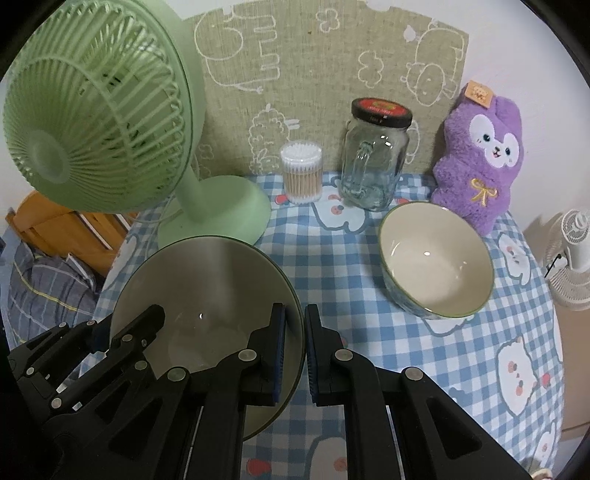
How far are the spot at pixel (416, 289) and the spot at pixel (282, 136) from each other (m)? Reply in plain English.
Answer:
Going straight from the spot at pixel (416, 289) to the spot at pixel (282, 136) covers 0.271 m.
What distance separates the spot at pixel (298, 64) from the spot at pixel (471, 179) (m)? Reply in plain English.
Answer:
Between the spot at pixel (298, 64) and the spot at pixel (471, 179), the distance is 0.269 m.
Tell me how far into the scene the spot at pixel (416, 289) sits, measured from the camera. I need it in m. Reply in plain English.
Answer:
The camera is separated from the spot at pixel (416, 289) by 0.215 m.
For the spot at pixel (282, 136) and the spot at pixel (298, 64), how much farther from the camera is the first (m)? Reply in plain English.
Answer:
The spot at pixel (282, 136) sits deeper in the scene than the spot at pixel (298, 64), by 0.091 m.
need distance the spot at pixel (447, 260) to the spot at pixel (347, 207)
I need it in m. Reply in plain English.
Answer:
Taking depth into account, the spot at pixel (447, 260) and the spot at pixel (347, 207) are 0.151 m apart.
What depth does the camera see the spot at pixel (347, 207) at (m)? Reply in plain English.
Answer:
Measured from the camera, the spot at pixel (347, 207) is 0.302 m away.
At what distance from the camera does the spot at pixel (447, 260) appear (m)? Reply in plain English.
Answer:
From where the picture was taken, the spot at pixel (447, 260) is about 0.206 m away.
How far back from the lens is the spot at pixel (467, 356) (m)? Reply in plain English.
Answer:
In this image, the depth of the spot at pixel (467, 356) is roughly 0.171 m.
